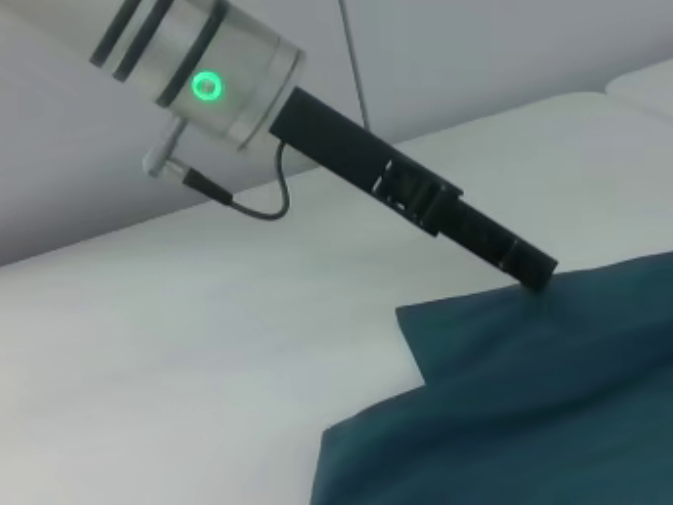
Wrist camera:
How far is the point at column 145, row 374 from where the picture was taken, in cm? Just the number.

62.3

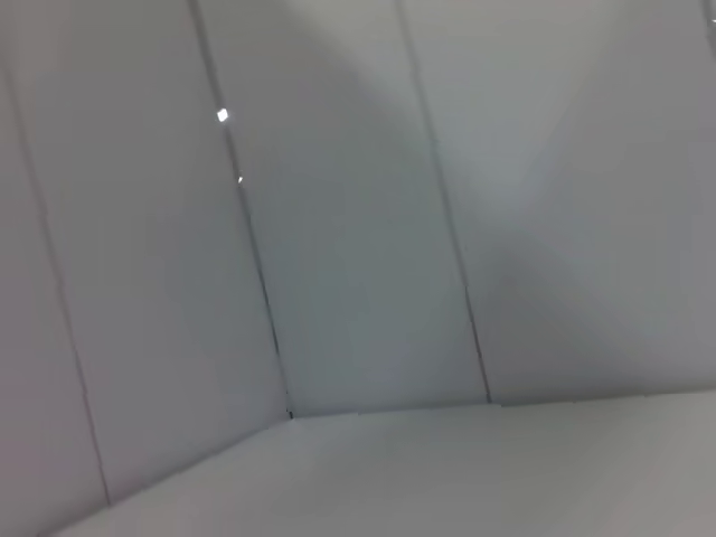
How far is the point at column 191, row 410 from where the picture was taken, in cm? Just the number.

104.0

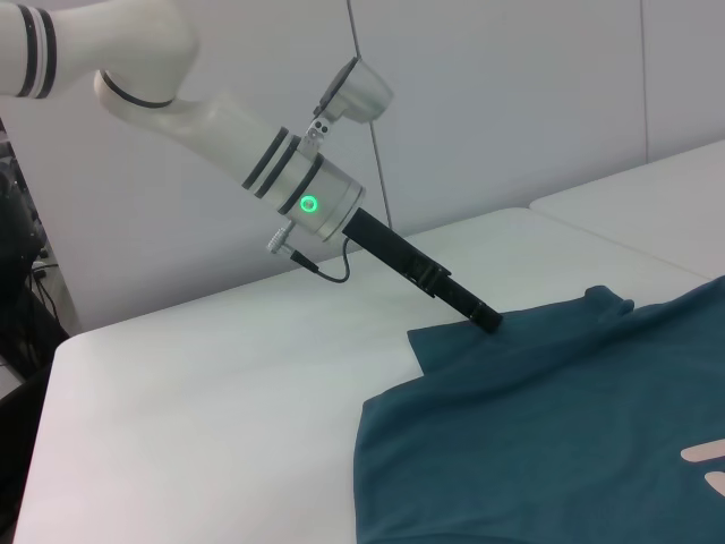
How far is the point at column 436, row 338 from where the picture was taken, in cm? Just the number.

60.4

